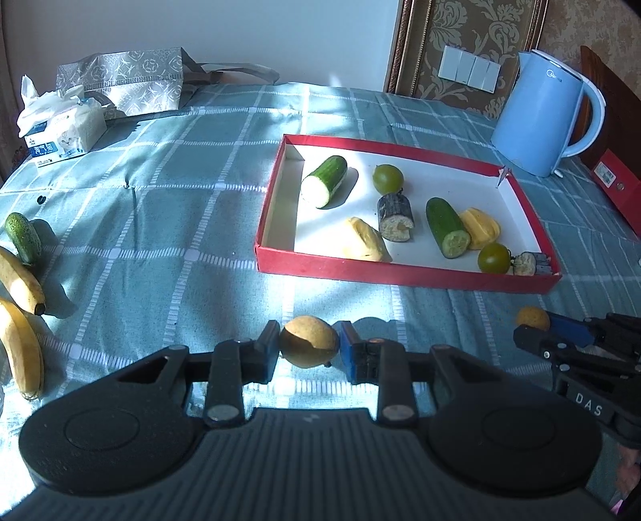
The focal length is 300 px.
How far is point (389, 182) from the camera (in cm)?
30.7
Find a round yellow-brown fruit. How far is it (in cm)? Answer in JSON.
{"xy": [308, 340], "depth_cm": 13.6}
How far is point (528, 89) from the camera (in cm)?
37.0
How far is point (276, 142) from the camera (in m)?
0.389
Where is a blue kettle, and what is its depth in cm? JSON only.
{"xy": [537, 120], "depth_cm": 38.3}
